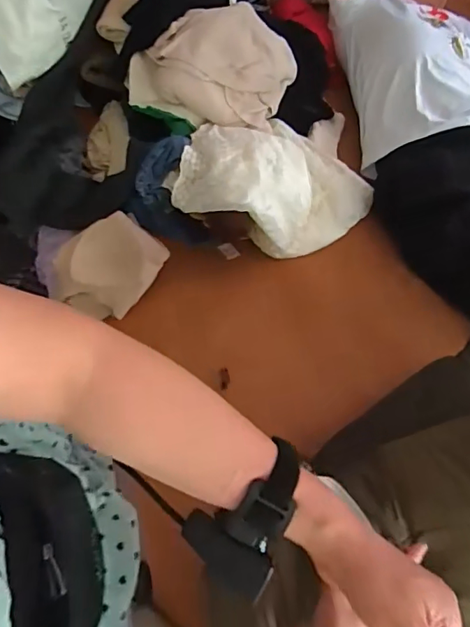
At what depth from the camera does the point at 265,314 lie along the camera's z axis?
3.249 feet

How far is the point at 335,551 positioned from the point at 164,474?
127mm

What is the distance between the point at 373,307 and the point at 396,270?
92 mm

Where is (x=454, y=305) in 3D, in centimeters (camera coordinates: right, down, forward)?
(42.3, -2.2, 94.9)

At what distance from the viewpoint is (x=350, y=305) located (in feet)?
3.24

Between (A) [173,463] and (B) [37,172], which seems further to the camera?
(B) [37,172]

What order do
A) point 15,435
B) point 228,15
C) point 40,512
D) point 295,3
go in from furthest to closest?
point 295,3 → point 228,15 → point 15,435 → point 40,512

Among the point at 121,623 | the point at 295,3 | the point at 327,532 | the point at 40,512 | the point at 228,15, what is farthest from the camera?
the point at 295,3

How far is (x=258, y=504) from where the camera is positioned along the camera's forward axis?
14.49 inches

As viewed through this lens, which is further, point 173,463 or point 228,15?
point 228,15

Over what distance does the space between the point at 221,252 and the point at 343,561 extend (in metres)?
0.69

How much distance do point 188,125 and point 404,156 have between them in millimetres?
444

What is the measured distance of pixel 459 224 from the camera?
2.993 feet

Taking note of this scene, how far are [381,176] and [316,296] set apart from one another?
289 millimetres

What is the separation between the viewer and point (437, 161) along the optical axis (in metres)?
0.91

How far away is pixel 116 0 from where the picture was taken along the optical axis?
903 mm

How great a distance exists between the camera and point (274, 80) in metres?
0.96

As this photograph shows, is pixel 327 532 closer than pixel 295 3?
Yes

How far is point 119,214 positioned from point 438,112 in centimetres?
67.8

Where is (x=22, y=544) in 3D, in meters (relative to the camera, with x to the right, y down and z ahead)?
(-0.168, 0.176, 0.450)

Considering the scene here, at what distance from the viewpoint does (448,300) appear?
950mm

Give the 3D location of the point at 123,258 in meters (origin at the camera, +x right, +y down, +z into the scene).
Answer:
(-0.205, -0.110, 0.921)

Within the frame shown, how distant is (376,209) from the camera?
0.98 metres
